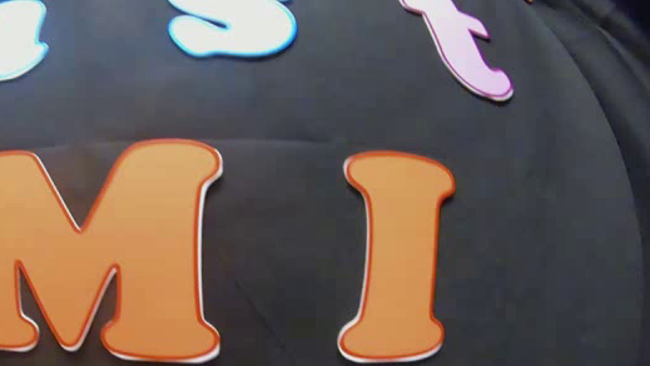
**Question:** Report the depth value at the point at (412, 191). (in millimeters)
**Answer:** about 591 mm

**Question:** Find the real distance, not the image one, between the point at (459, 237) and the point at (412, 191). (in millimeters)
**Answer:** about 105 mm

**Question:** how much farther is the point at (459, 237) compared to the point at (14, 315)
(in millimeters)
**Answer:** about 196 mm

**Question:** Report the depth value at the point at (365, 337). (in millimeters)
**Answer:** about 520 mm

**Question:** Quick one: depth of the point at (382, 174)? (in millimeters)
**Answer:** about 583 mm

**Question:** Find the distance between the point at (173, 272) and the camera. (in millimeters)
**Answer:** about 474 mm

